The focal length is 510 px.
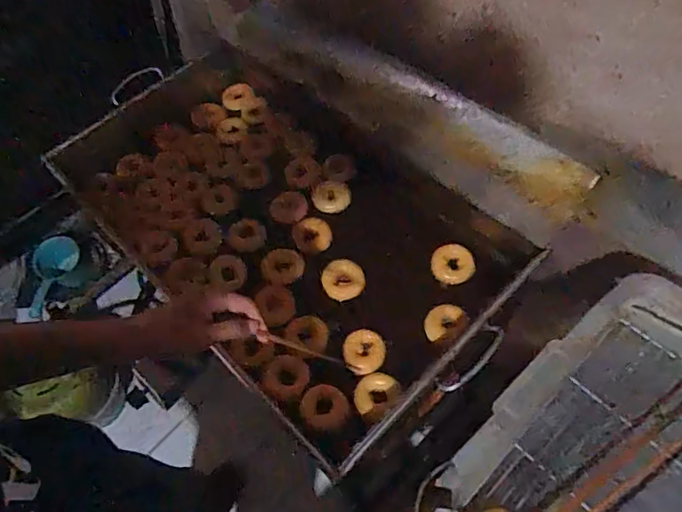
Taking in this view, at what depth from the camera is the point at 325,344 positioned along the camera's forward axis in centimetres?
84.2

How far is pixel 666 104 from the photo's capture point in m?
0.657

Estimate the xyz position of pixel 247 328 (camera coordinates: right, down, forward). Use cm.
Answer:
(-10.0, 7.8, 54.8)

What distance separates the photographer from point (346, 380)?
0.814m

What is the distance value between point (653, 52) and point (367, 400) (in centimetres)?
61.4

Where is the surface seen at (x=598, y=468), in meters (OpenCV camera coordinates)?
(0.324, 0.267, 0.642)

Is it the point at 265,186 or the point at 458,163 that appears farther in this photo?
the point at 265,186

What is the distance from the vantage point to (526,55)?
2.512 feet

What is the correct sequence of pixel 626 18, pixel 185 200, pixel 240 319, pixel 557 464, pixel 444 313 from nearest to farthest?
pixel 240 319, pixel 626 18, pixel 557 464, pixel 444 313, pixel 185 200

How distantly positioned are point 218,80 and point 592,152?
2.497ft

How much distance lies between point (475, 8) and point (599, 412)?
62.9 cm

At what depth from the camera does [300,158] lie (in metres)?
1.082

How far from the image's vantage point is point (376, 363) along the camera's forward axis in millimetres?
827

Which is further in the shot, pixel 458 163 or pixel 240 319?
pixel 458 163

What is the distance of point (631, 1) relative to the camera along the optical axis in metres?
0.621

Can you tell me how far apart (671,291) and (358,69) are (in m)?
0.631

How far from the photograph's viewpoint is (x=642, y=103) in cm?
67.7

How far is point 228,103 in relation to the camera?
3.642ft

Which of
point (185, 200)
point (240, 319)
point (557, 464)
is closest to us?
point (240, 319)

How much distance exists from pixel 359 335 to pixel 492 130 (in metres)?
0.408

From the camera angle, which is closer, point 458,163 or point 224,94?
point 458,163

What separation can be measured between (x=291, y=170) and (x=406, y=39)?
0.319 metres

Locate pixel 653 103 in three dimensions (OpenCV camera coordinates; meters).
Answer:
(0.410, -0.201, 0.670)
